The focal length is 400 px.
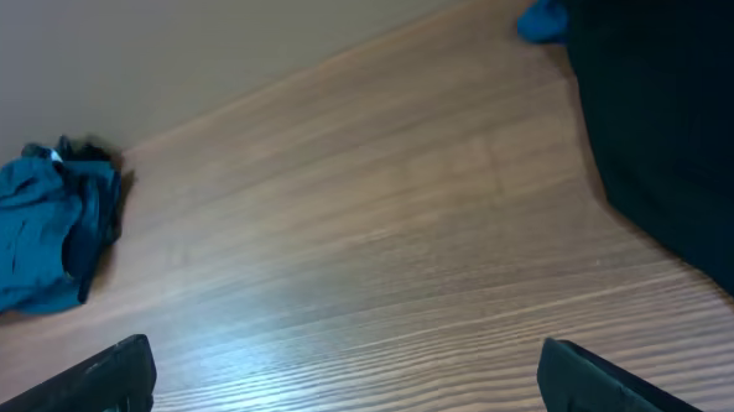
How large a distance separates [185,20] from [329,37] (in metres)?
0.226

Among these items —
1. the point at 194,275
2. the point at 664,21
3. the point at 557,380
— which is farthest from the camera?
the point at 194,275

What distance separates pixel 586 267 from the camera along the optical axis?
37.5 cm

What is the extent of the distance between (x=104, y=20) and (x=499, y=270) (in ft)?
2.127

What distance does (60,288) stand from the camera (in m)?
0.601

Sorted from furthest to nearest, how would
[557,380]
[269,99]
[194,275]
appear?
[269,99]
[194,275]
[557,380]

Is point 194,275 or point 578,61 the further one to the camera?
point 194,275

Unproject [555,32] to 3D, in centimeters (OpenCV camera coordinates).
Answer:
(23.9, -22.1, 51.7)

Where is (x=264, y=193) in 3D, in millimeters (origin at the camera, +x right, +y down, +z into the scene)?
(-151, -18, 586)

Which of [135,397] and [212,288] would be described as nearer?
[135,397]

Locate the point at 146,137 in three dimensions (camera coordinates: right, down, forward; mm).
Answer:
(-442, -136, 788)

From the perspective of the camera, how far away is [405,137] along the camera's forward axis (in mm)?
541

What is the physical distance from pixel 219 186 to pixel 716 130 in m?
0.612

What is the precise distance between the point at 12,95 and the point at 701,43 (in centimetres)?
97.4

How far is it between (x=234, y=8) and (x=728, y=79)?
0.611 metres

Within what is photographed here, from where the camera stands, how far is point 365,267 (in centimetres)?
45.9

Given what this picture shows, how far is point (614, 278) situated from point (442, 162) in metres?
0.221

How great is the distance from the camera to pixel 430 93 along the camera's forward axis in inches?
22.30

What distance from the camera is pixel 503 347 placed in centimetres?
36.5

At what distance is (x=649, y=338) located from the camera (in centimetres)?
33.0

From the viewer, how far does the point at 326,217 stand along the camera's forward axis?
520 millimetres

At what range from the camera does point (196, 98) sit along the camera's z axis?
0.727 meters

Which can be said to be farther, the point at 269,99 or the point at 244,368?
the point at 269,99
